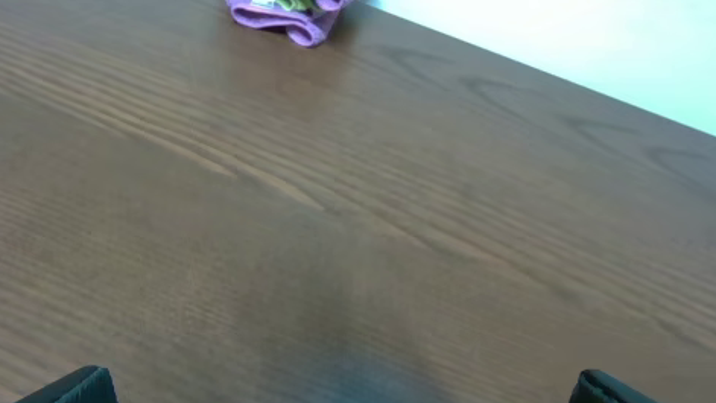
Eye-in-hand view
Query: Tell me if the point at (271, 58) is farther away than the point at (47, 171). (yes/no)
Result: Yes.
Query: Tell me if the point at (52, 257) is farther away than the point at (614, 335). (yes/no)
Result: No.
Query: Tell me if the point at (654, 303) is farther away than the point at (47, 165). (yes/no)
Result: Yes.
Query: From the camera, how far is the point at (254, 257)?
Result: 11.1 inches.
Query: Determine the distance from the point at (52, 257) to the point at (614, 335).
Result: 13.2 inches.
